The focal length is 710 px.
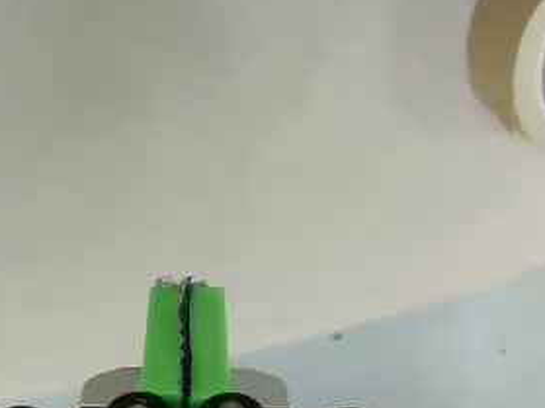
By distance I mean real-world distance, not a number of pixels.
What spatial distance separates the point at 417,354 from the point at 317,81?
1544 millimetres

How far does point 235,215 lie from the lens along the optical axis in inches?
15.69

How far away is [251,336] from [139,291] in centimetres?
8.1

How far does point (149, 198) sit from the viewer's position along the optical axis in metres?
0.38

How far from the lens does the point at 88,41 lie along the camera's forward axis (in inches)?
12.99

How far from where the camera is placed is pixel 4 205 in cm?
36.1

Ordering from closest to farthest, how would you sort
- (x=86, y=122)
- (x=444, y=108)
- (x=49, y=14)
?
(x=49, y=14) → (x=86, y=122) → (x=444, y=108)

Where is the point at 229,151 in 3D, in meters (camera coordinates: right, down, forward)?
(-0.023, -0.028, 0.378)

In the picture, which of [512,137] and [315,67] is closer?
[315,67]

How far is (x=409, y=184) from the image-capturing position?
41.7cm

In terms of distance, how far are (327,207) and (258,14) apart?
0.402 ft

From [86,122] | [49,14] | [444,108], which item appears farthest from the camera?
[444,108]

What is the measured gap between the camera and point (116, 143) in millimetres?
360

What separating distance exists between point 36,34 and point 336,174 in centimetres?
18.2

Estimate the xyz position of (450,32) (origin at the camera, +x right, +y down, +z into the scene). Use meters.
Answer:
(0.100, -0.092, 0.376)

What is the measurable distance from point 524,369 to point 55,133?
6.230 feet

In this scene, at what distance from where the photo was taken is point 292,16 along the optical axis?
35.0 cm

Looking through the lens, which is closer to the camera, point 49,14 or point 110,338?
point 49,14

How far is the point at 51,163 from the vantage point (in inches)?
14.01

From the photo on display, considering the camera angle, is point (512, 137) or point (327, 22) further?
point (512, 137)

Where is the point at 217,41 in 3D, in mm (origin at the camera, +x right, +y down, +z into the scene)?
(-26, -80, 346)

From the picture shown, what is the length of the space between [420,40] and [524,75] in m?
0.06

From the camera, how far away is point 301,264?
42.6cm
